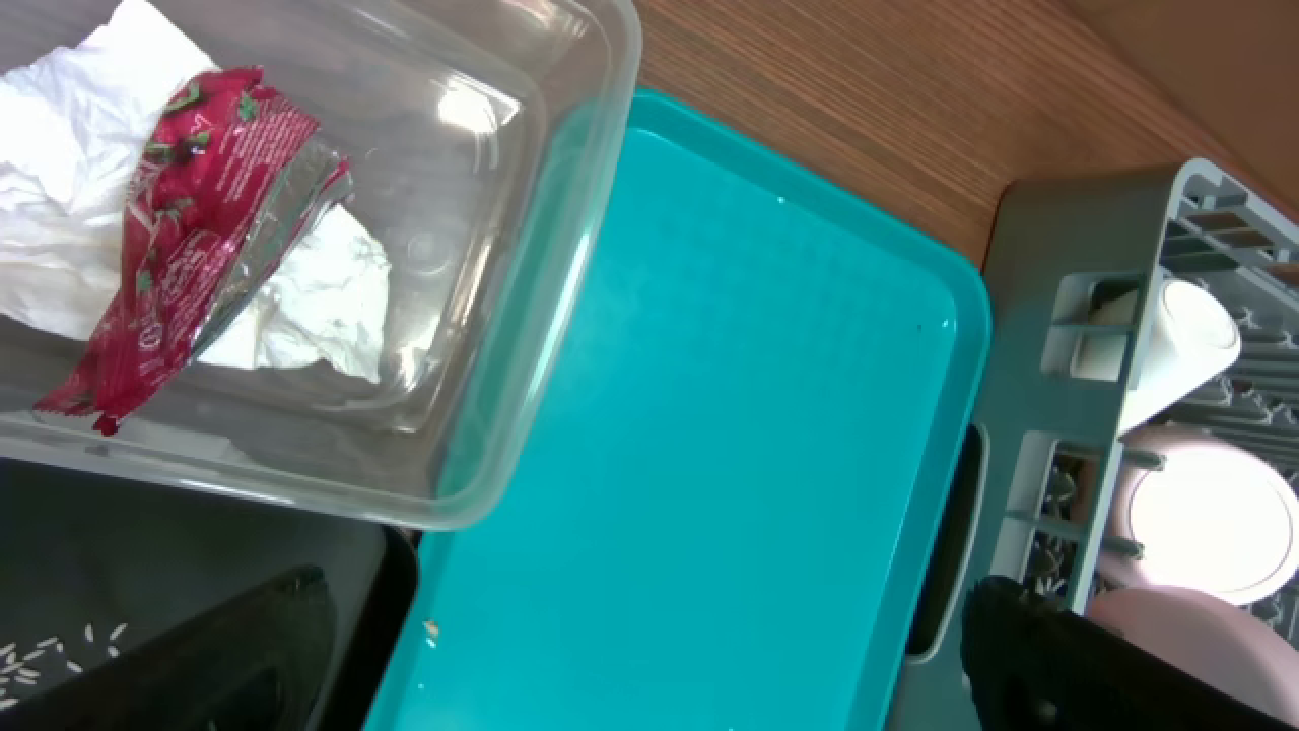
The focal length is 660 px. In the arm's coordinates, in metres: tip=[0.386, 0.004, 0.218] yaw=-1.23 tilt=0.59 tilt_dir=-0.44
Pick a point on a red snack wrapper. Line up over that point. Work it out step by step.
Red snack wrapper: at (236, 181)
Spot straight below the gripper: (477, 450)
Gap right in the image ≈ -0.071 m
Gap up in the image ≈ 0.086 m
Image right, in the arm's axes = (cos(yaw), sin(yaw)) = (cos(-1.23), sin(-1.23)) = (0.334, -0.942)
Image up, in the arm's axes = (-sin(yaw), cos(yaw)) = (0.942, 0.334)
Move = gap right · image right + gap up · image up = -0.071 · (0.334, -0.942) + 0.086 · (0.942, 0.334) = (0.057, 0.096) m
Goal = tip + move = (0.386, 0.004) + (0.057, 0.096) = (0.443, 0.100) m
Distance to move = √(0.057² + 0.096²) = 0.112 m
Already lined up (within 0.02 m)? 0.112 ≥ 0.02, so no
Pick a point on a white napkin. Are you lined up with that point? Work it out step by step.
White napkin: at (84, 102)
Spot straight below the gripper: (477, 450)
Gap right in the image ≈ -0.117 m
Gap up in the image ≈ 0.113 m
Image right, in the arm's axes = (cos(yaw), sin(yaw)) = (cos(-1.23), sin(-1.23)) = (0.334, -0.942)
Image up, in the arm's axes = (-sin(yaw), cos(yaw)) = (0.942, 0.334)
Move = gap right · image right + gap up · image up = -0.117 · (0.334, -0.942) + 0.113 · (0.942, 0.334) = (0.067, 0.148) m
Goal = tip + move = (0.386, 0.004) + (0.067, 0.148) = (0.453, 0.152) m
Distance to move = √(0.067² + 0.148²) = 0.162 m
Lined up (within 0.02 m)? 0.162 ≥ 0.02, so no
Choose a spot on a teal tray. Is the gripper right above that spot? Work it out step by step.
Teal tray: at (678, 587)
Spot straight below the gripper: (477, 450)
Gap right in the image ≈ 0.124 m
Gap up in the image ≈ -0.099 m
Image right, in the arm's axes = (cos(yaw), sin(yaw)) = (cos(-1.23), sin(-1.23)) = (0.334, -0.942)
Image up, in the arm's axes = (-sin(yaw), cos(yaw)) = (0.942, 0.334)
Move = gap right · image right + gap up · image up = 0.124 · (0.334, -0.942) + (-0.099) · (0.942, 0.334) = (-0.052, -0.150) m
Goal = tip + move = (0.386, 0.004) + (-0.052, -0.150) = (0.334, -0.146) m
Distance to move = √((-0.052)² + (-0.150)²) = 0.159 m
Lined up (within 0.02 m)? 0.159 ≥ 0.02, so no
